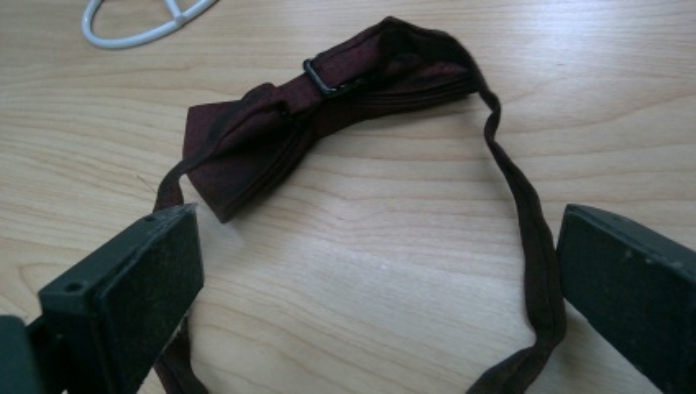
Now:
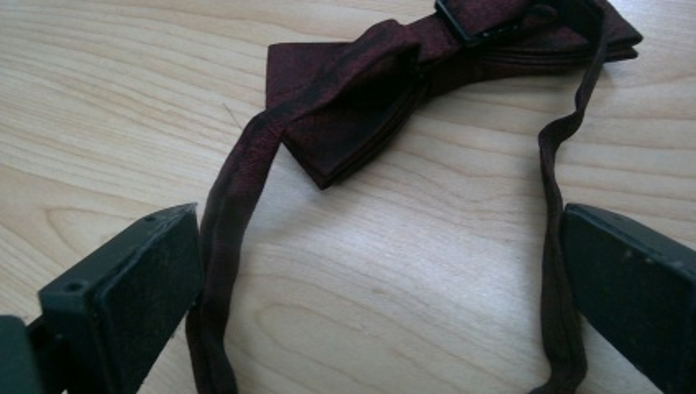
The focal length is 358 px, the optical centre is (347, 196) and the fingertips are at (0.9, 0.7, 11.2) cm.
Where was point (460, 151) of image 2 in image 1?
[344, 180]
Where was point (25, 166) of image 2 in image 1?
[5, 232]
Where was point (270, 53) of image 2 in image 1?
[189, 114]
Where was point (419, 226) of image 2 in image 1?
[308, 247]
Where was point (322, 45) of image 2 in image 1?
[229, 104]
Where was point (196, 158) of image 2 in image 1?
[137, 210]
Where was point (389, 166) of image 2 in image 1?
[287, 199]
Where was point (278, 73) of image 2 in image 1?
[195, 129]
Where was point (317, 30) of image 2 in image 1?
[239, 90]
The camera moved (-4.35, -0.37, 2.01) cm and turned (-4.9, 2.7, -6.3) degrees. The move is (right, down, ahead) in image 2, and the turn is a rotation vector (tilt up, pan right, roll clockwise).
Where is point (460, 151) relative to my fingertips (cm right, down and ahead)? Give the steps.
Same point in image 1: (344, 180)
Lens distortion: small
Without the rotation = (344, 180) rotated by (4.9, -2.7, 6.3) degrees = (331, 148)
Shift in x = 331 - 460 = -129 px
Pixels from centre = 331 - 347 = -16 px
Depth = (focal length × move right - pixels from centre × move ahead) / shift = (358 × (-4.35) - (-16) × 2.01) / (-129) = (-1557.3 - (-32.16)) / (-129) = -1525.14 / (-129) = 11.8 cm
Right of the camera = (x - centre x) × depth / focal length = (460 - 347) × 11.8 / 358 = 3.7 cm
Down from the camera = (y - centre y) × depth / focal length = (151 - 196) × 11.8 / 358 = -1.5 cm
From the fingertips = (right, down, depth) - fingertips = (3.7, -1.5, 11.8) - (0.9, 0.7, 11.2) = (2.8, -2.2, 0.6) cm
If I closed now, would that point be between the fingertips? no
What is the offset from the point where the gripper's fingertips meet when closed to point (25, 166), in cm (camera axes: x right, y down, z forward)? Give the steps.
Same point in image 1: (5, 232)
Lens distortion: small
Without the rotation = (5, 232) rotated by (4.9, -2.7, 6.3) degrees = (-29, 162)
Shift in x = -29 - 25 = -54 px
Pixels from centre = -29 - 347 = -376 px
Depth = (focal length × move right - pixels from centre × move ahead) / shift = (358 × (-4.35) - (-376) × 2.01) / (-54) = (-1557.3 - (-755.76)) / (-54) = -801.54 / (-54) = 14.8 cm
Right of the camera = (x - centre x) × depth / focal length = (25 - 347) × 14.8 / 358 = -13.3 cm
Down from the camera = (y - centre y) × depth / focal length = (166 - 196) × 14.8 / 358 = -1.2 cm
From the fingertips = (right, down, depth) - fingertips = (-13.3, -1.2, 14.8) - (0.9, 0.7, 11.2) = (-14.2, -1.9, 3.6) cm
If I closed now, would that point be between the fingertips? no
